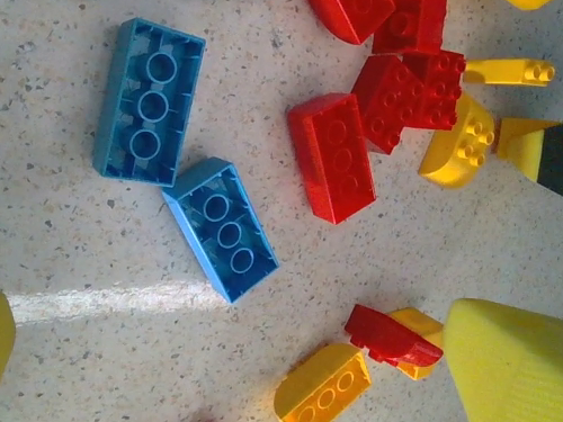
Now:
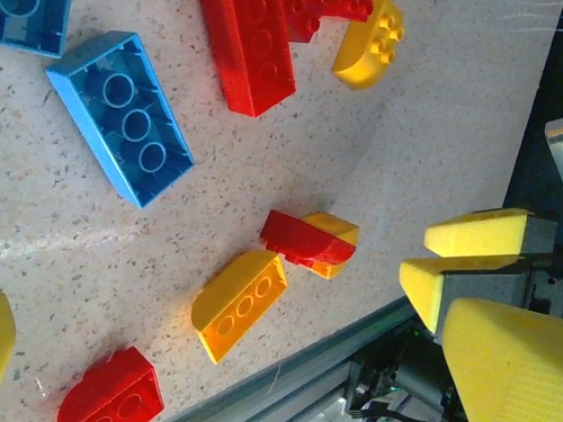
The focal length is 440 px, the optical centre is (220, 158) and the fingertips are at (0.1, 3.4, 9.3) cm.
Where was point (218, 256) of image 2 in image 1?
[302, 345]
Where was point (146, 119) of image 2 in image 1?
[238, 229]
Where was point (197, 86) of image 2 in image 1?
[285, 194]
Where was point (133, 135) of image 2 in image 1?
[226, 243]
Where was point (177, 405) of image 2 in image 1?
out of view
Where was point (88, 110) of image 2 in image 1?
[190, 222]
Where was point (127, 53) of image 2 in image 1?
[225, 177]
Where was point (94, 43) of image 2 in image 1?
[199, 167]
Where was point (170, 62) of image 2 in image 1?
[261, 176]
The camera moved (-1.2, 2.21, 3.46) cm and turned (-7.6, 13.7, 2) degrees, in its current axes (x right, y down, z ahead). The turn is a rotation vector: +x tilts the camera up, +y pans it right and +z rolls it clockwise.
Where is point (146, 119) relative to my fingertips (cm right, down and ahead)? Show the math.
Match in image 1: (238, 229)
Lens distortion: small
With the camera's turn undone = (238, 229) rotated by (7.6, -13.7, -2) degrees = (133, 172)
Parallax in y = 172 - 119 = 53 px
Pixels from centre = 172 - 158 = 14 px
Depth = (focal length * move down - pixels from centre * move ahead) / parallax = (440 * 2.21 - 14 * 3.46) / 53 = (972.4 - 48.44) / 53 = 923.96 / 53 = 17.4 cm
Right of the camera = (x - centre x) * depth / focal length = (146 - 220) * 17.4 / 440 = -2.9 cm
Down from the camera = (y - centre y) * depth / focal length = (119 - 158) * 17.4 / 440 = -1.5 cm
From the fingertips = (right, down, depth) - fingertips = (-2.9, -1.5, 17.4) - (0.1, 3.4, 9.3) = (-3.0, -4.9, 8.1) cm
Between the fingers? no
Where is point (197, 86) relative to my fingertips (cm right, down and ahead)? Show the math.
Match in image 1: (285, 194)
Lens distortion: small
With the camera's turn undone = (285, 194) rotated by (7.6, -13.7, -2) degrees = (179, 135)
Parallax in y = 135 - 86 = 49 px
Pixels from centre = 135 - 158 = -23 px
Depth = (focal length * move down - pixels from centre * move ahead) / parallax = (440 * 2.21 - (-23) * 3.46) / 49 = (972.4 - (-79.58)) / 49 = 1051.98 / 49 = 21.5 cm
Right of the camera = (x - centre x) * depth / focal length = (197 - 220) * 21.5 / 440 = -1.1 cm
Down from the camera = (y - centre y) * depth / focal length = (86 - 158) * 21.5 / 440 = -3.5 cm
From the fingertips = (right, down, depth) - fingertips = (-1.1, -3.5, 21.5) - (0.1, 3.4, 9.3) = (-1.2, -6.9, 12.2) cm
Between the fingers? no
